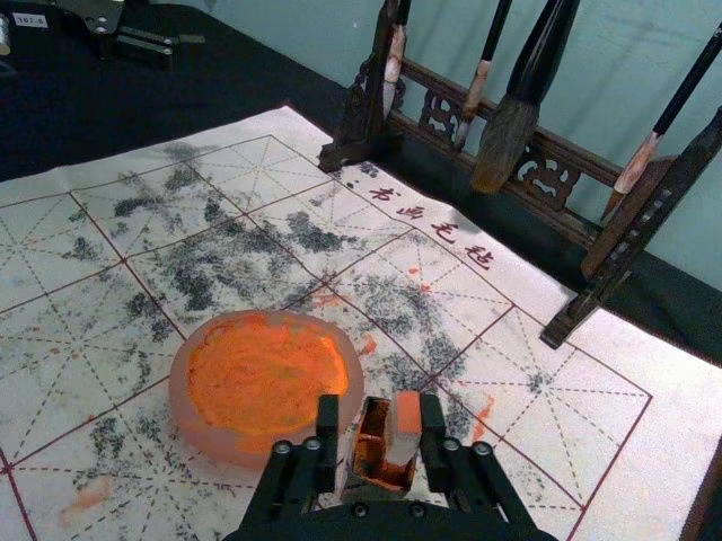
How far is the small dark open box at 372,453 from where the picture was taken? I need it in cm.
19.6 cm.
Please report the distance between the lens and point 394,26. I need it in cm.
35.2 cm.
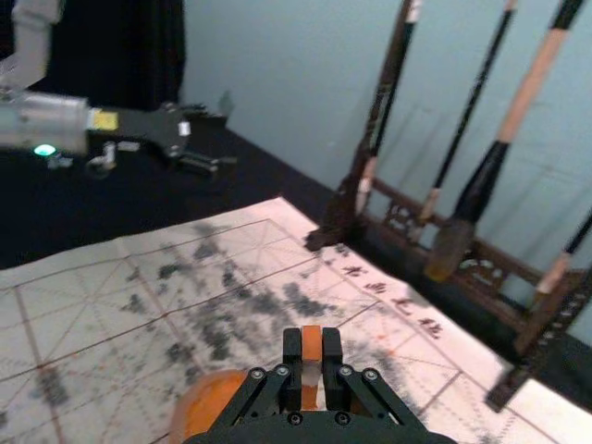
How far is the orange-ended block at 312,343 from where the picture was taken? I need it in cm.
15.1 cm.
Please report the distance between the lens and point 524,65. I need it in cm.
39.0 cm.
